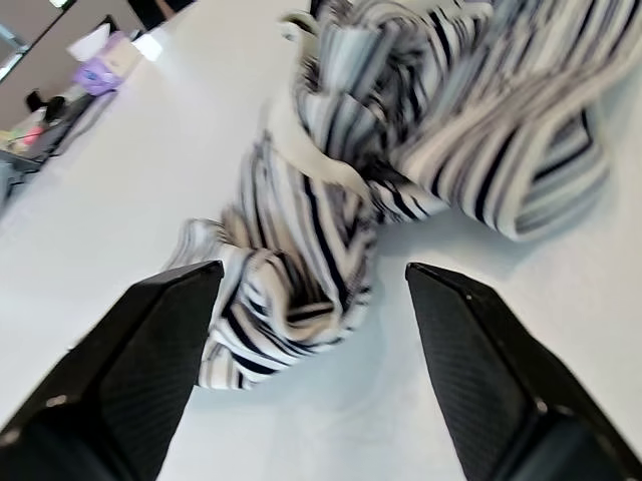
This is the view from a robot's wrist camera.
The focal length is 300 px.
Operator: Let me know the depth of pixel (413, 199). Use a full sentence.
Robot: Pixel (413, 199) is at a depth of 0.147 m.
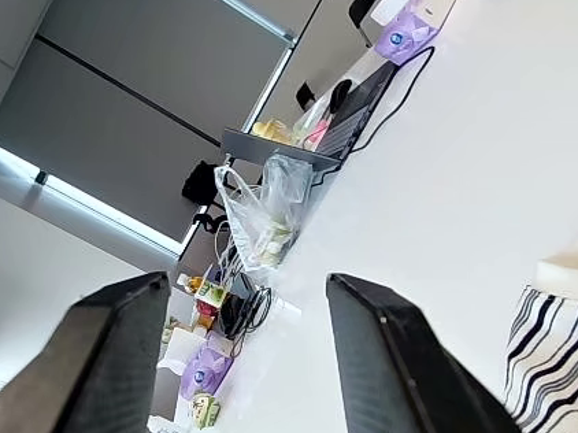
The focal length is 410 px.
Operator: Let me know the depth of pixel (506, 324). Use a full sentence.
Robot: Pixel (506, 324) is at a depth of 0.258 m.
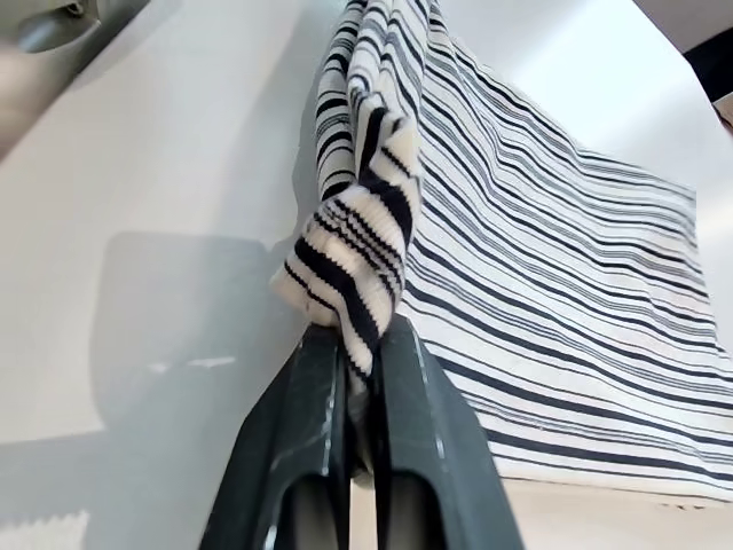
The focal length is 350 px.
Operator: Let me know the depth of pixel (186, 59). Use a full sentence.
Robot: Pixel (186, 59) is at a depth of 0.144 m.
